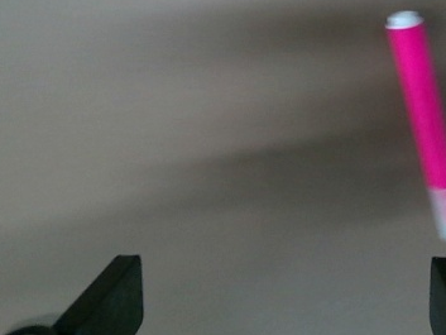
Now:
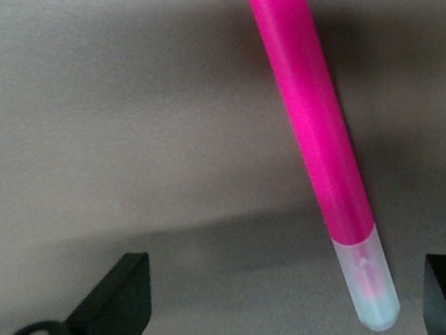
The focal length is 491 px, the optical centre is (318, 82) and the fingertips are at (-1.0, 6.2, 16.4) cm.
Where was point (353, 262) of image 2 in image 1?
[440, 200]
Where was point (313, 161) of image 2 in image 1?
[423, 139]
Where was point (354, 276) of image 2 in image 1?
[440, 208]
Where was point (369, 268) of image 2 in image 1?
out of view
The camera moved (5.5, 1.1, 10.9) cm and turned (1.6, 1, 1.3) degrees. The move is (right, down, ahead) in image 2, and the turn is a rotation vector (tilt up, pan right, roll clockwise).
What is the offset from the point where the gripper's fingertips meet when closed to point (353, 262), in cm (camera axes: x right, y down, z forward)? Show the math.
Same point in image 1: (440, 200)
Lens distortion: small
With the camera's turn undone = (440, 200) rotated by (-1.6, -1, -1.3) degrees = (435, 211)
Shift in x = 435 - 353 = 82 px
Pixels from centre = 435 - 318 = 117 px
Depth = (focal length * move right - pixels from centre * move ahead) / shift = (491 * 5.5 - 117 * 10.9) / 82 = (2700.5 - 1275.3) / 82 = 1425.2 / 82 = 17.4 cm
Right of the camera = (x - centre x) * depth / focal length = (353 - 318) * 17.4 / 491 = 1.2 cm
Down from the camera = (y - centre y) * depth / focal length = (262 - 82) * 17.4 / 491 = 6.4 cm
From the fingertips = (right, down, depth) - fingertips = (1.2, 6.4, 17.4) - (-1.0, 6.2, 16.4) = (2.2, 0.2, 1.0) cm
Would the fingertips close on that exact spot? maybe
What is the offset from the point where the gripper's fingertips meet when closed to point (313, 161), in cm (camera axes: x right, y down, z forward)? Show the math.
Same point in image 1: (423, 139)
Lens distortion: small
With the camera's turn undone = (423, 139) rotated by (-1.6, -1, -1.3) degrees = (416, 150)
Shift in x = 416 - 313 = 103 px
Pixels from centre = 416 - 318 = 98 px
Depth = (focal length * move right - pixels from centre * move ahead) / shift = (491 * 5.5 - 98 * 10.9) / 103 = (2700.5 - 1068.2) / 103 = 1632.3 / 103 = 15.8 cm
Right of the camera = (x - centre x) * depth / focal length = (313 - 318) * 15.8 / 491 = -0.2 cm
Down from the camera = (y - centre y) * depth / focal length = (161 - 82) * 15.8 / 491 = 2.5 cm
From the fingertips = (right, down, depth) - fingertips = (-0.2, 2.5, 15.8) - (-1.0, 6.2, 16.4) = (0.8, -3.7, -0.6) cm
Would the fingertips close on that exact spot? no
